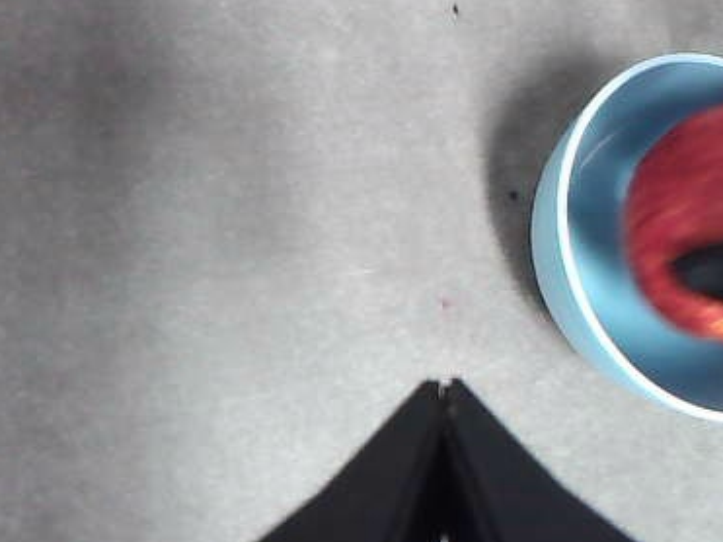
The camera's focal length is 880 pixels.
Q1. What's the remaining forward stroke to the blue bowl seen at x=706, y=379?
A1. 15 centimeters.

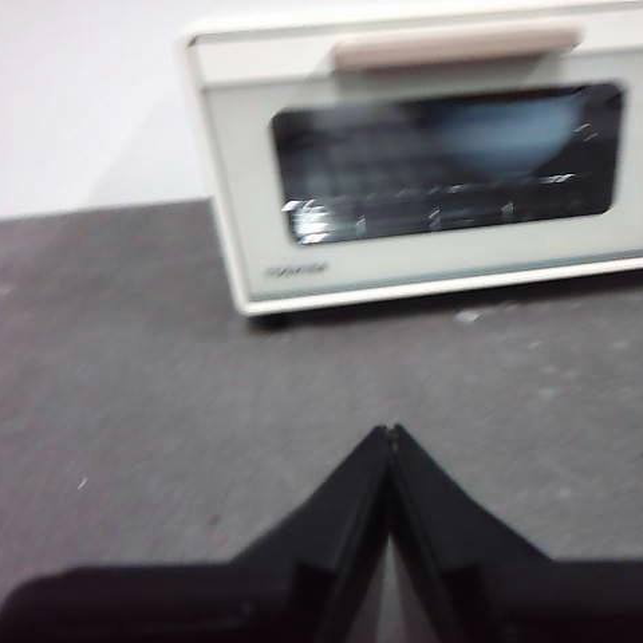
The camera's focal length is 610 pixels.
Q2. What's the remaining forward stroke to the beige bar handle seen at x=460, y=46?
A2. 25 centimeters.

